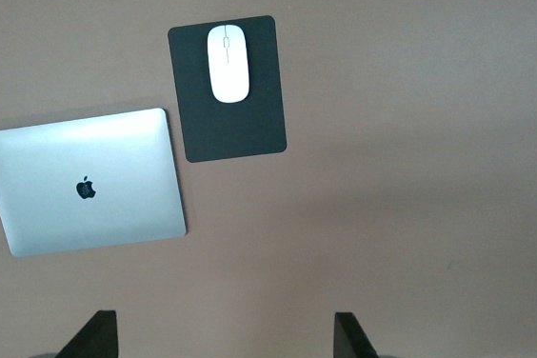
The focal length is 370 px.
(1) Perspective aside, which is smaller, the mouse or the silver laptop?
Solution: mouse
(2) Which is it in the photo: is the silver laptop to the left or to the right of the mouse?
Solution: left
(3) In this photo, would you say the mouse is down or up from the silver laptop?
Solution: up
